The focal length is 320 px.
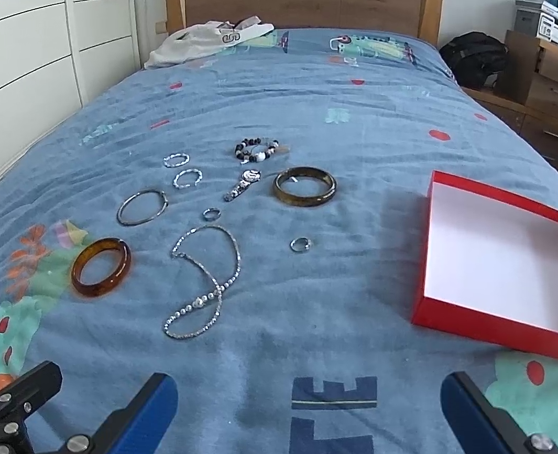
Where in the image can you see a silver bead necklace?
(200,302)

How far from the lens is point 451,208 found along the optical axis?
36.0 cm

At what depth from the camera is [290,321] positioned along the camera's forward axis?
9.76 inches

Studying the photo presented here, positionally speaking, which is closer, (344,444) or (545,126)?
(344,444)

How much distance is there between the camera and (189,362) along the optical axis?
0.23 metres

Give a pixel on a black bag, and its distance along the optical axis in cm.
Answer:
(476,60), 128.7 cm

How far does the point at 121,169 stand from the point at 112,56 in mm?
1593

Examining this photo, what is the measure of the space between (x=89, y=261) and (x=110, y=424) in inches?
12.11

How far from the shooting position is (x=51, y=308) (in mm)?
272

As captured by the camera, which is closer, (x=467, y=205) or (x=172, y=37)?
(x=467, y=205)

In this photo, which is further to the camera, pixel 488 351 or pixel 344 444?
pixel 488 351

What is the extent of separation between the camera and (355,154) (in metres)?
0.46

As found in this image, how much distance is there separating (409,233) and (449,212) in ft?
0.27

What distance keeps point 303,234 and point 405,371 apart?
167 mm

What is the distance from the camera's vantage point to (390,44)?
1.25m

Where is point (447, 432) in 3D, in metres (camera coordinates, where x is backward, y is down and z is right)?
(-0.167, 0.140, 0.116)

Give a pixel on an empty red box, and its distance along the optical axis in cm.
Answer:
[507,264], 28.5 cm

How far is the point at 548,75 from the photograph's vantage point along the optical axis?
1.09 metres

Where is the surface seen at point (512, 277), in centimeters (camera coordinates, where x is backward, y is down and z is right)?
(-27.1, 4.3, 24.5)

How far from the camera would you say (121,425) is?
0.07 meters

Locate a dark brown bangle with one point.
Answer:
[304, 186]

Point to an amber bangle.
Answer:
[100, 268]
